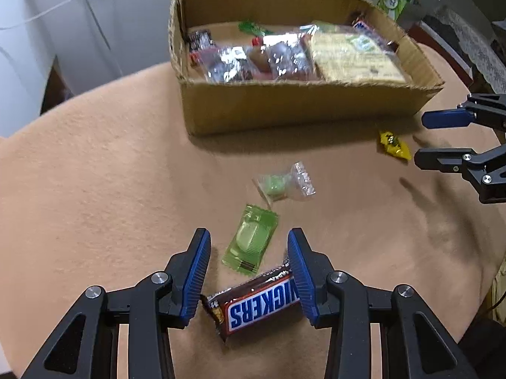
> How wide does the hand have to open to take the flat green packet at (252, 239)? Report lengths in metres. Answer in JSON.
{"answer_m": 0.022}
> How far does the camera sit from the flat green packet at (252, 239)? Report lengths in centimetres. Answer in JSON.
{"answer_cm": 14.4}
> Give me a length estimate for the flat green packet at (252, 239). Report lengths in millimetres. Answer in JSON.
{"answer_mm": 45}
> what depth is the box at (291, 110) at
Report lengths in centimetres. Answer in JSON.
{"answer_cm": 15.4}
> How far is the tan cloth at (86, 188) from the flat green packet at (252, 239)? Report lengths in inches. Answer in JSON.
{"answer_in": 5.2}
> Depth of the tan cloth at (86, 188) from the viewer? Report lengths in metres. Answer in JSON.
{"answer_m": 0.144}
